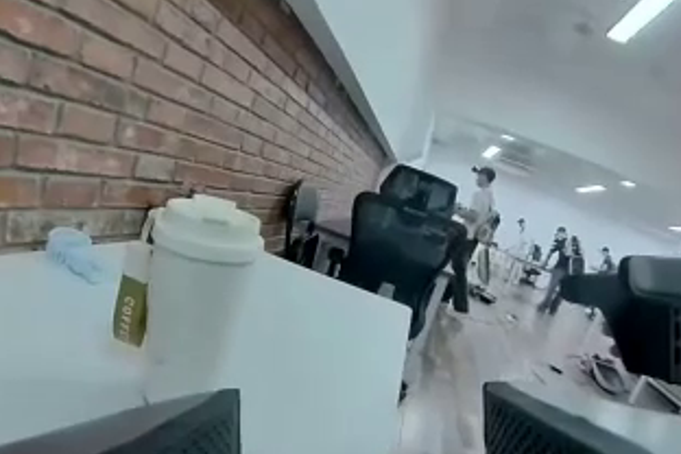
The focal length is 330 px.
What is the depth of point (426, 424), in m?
1.479
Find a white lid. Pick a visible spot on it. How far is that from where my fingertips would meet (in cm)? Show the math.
Where the fingertips would meet: pixel (386, 384), depth ≈ 11.0 cm
White lid: pixel (199, 228), depth ≈ 21.7 cm
Forward = object depth − fingertip depth = 21.7 − 11.0 = 10.7 cm
Right of the fingertips ≈ -12.3 cm
Down from the fingertips ≈ -5.7 cm
Total distance = √(forward² + right² + down²) = √(10.7² + (-12.3)² + (-5.7)²) = 17.3 cm
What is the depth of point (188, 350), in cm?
23.5
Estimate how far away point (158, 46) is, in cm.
51.1
